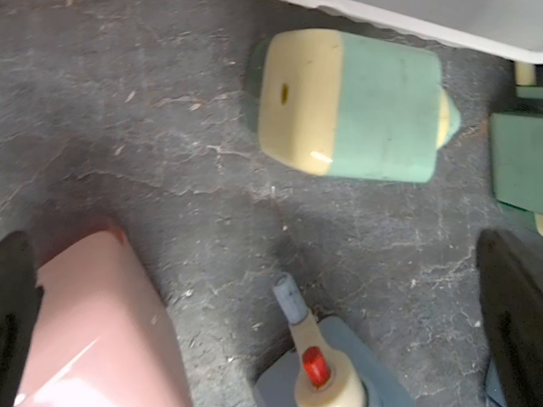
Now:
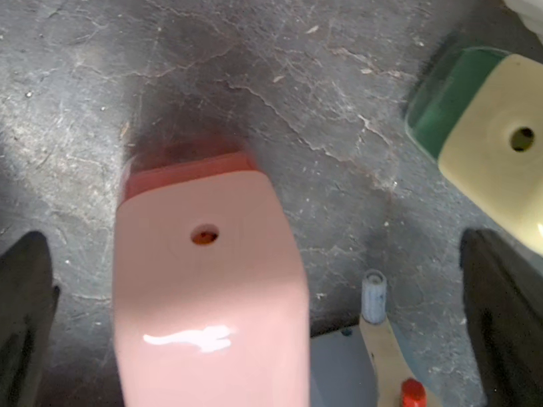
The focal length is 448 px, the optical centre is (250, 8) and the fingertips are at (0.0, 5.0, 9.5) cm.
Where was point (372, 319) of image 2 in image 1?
[295, 320]
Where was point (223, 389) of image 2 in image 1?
out of view
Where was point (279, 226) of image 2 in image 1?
[104, 261]
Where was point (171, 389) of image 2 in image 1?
out of view
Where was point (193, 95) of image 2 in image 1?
[49, 200]
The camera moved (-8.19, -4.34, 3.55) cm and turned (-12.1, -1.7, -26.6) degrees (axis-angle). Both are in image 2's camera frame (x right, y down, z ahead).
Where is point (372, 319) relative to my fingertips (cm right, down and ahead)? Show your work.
In image 1: (295, 320)
Lens distortion: small
Corrected for the turn = (295, 320) rotated by (12.1, 1.7, 26.6) degrees = (194, 190)
Disparity in x = 194 - 372 = -178 px
Pixels from centre = 194 - 250 = -56 px
Depth = (focal length · move right - pixels from centre · move ahead) / disparity = (448 · (-8.19) - (-56) · 3.55) / (-178) = (-3669.12 - (-198.8)) / (-178) = -3470.32 / (-178) = 19.5 cm
Right of the camera ≈ 5.3 cm
Down from the camera ≈ 12.7 cm
Offset = (right, down, depth) - fingertips = (5.3, 12.7, 19.5) - (0.0, 5.0, 9.5) = (5.3, 7.7, 10.0) cm
Between the fingers? no
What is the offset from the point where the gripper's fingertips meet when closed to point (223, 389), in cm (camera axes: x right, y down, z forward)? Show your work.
In image 1: out of view, so can't triangulate
Estimated depth ≈ 11.7 cm
Right of the camera ≈ -0.7 cm
Down from the camera ≈ 9.3 cm
Offset = (right, down, depth) - fingertips = (-0.7, 9.3, 11.7) - (0.0, 5.0, 9.5) = (-0.7, 4.3, 2.2) cm
Between the fingers? no
